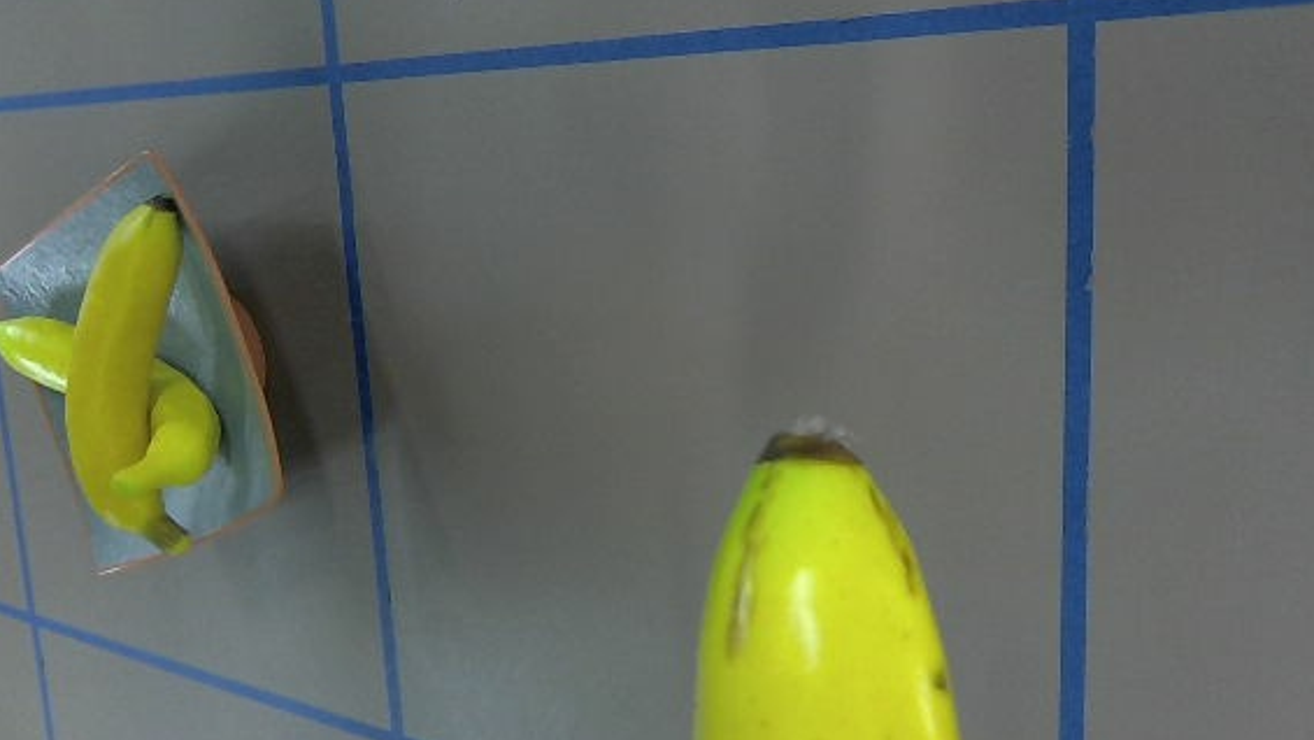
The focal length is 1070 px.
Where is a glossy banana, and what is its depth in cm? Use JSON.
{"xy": [833, 673], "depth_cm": 14.4}
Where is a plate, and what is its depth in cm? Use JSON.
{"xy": [231, 387], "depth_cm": 60.9}
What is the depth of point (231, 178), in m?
0.647
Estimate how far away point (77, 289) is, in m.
0.647
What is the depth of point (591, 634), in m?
0.564
